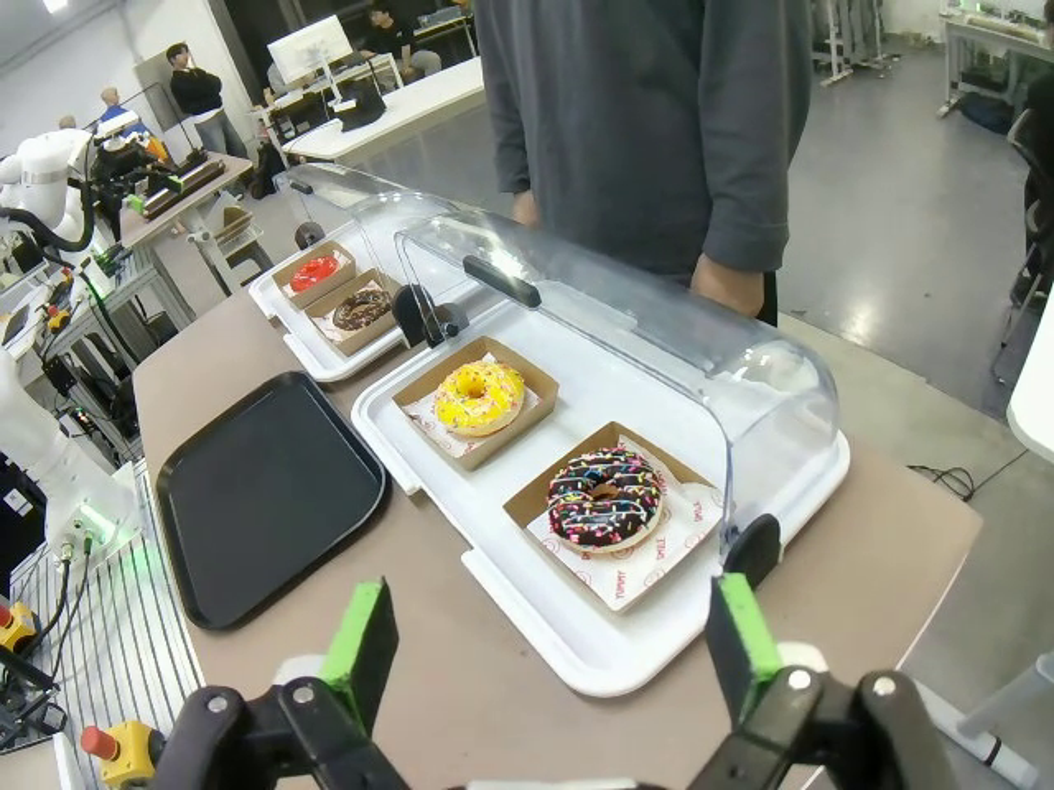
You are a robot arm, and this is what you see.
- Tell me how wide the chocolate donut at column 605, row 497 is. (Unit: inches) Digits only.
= 3.5
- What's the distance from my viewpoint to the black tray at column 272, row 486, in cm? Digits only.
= 63.5
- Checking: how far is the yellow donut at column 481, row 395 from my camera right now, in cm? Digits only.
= 60.3
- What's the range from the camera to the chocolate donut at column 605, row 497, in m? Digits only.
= 0.456
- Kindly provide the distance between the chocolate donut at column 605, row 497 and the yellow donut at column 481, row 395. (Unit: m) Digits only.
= 0.200
